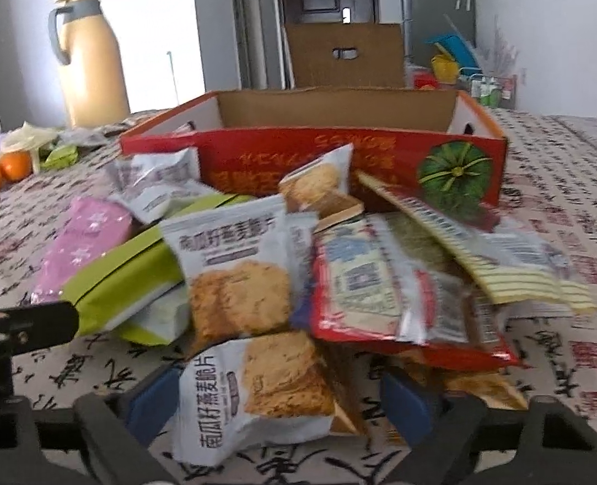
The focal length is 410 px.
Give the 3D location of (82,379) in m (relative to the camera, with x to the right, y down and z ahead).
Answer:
(-0.111, 0.069, 0.182)

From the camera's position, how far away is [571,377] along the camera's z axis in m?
0.163

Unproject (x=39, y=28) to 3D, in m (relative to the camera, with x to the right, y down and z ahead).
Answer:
(-2.180, -1.905, 2.664)

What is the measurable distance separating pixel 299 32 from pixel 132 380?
1.270m

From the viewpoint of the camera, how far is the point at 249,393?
0.153 m

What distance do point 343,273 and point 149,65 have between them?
3.111 metres

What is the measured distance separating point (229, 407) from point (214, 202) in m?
0.131

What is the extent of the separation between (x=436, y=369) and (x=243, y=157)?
0.732ft

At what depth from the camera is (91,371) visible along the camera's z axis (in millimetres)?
187

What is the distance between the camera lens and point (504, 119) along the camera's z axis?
2.072 feet

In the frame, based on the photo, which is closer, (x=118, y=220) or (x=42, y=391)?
(x=42, y=391)

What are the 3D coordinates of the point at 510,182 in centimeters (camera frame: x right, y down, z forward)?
(21.7, -6.5, 38.0)

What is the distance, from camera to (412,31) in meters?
2.726

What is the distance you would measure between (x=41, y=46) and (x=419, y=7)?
3.093 metres

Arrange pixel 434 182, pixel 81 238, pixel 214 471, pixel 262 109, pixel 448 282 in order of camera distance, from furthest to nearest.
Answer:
1. pixel 262 109
2. pixel 434 182
3. pixel 81 238
4. pixel 448 282
5. pixel 214 471

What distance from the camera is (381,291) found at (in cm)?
16.3

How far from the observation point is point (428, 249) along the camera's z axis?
0.621ft

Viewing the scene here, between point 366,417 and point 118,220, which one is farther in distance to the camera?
point 118,220

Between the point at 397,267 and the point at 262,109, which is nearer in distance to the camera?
the point at 397,267

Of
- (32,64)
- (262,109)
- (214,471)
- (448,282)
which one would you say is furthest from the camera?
(32,64)

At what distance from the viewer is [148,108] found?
292.5cm

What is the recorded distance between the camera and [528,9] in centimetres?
147.1

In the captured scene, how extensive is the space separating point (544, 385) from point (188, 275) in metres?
0.178
